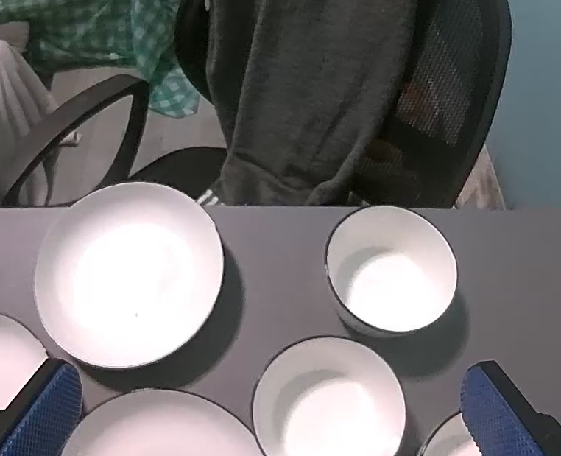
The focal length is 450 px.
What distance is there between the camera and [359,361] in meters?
0.30

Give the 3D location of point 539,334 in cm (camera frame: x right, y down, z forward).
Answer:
(23.2, 9.3, 35.4)

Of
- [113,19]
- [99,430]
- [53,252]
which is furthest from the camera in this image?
[113,19]

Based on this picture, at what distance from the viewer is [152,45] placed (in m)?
1.25

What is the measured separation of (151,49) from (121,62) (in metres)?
0.17

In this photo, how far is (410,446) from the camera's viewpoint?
30.7 cm

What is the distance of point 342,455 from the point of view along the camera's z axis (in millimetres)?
297

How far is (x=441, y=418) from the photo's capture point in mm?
318

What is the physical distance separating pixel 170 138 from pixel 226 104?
2.313ft

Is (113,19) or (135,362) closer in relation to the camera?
(135,362)

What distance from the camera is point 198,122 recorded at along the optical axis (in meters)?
1.28

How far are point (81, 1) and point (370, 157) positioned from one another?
112.5 centimetres

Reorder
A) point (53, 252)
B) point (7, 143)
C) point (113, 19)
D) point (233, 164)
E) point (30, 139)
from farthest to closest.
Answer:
1. point (113, 19)
2. point (7, 143)
3. point (233, 164)
4. point (30, 139)
5. point (53, 252)

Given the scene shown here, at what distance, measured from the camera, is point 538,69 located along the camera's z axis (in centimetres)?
57.9

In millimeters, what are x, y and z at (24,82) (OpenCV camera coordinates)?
(-673, -387, 1029)

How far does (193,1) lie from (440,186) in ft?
1.16

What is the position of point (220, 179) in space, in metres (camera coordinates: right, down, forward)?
(-0.085, -0.069, 0.644)

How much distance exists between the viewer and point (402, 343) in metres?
0.35

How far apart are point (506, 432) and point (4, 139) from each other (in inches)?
44.95

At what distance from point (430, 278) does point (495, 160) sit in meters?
0.51

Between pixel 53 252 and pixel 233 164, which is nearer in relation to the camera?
pixel 53 252

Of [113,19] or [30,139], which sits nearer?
[30,139]

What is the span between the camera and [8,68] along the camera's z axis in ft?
3.10
